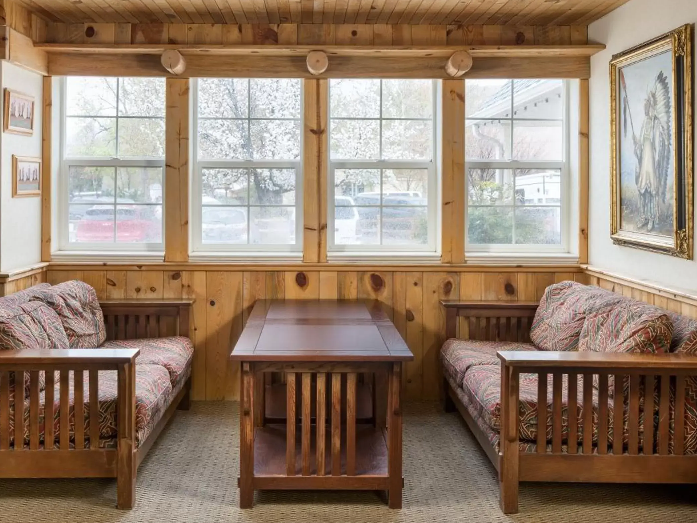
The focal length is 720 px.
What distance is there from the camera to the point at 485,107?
15.4 ft

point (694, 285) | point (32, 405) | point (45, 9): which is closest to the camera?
point (32, 405)

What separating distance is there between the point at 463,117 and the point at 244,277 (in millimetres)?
1721

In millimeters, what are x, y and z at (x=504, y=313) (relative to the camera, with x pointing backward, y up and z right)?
(-4446, -316, 952)

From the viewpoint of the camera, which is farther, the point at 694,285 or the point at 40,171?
the point at 40,171

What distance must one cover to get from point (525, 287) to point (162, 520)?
8.96 ft

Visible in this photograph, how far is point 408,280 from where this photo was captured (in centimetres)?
458

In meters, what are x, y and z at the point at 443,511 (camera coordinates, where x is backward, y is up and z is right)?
(-2.95, -1.02, 0.39)

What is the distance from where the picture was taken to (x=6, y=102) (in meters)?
3.84

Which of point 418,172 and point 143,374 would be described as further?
point 418,172

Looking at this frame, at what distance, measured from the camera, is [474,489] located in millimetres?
3197

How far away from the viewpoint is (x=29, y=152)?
4212mm

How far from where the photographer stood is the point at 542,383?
2923 millimetres

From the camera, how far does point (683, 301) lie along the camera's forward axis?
11.1 ft

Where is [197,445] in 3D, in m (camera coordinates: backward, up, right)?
(-3.71, -0.96, -0.79)

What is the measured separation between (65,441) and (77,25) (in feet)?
8.86

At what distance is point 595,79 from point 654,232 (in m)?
1.25

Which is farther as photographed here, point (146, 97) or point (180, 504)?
point (146, 97)

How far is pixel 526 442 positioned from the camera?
3.01m

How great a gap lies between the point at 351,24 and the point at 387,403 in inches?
99.3

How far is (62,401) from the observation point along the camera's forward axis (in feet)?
9.43

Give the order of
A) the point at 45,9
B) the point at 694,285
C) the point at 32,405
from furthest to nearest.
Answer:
the point at 45,9
the point at 694,285
the point at 32,405

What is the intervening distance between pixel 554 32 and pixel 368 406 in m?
2.58
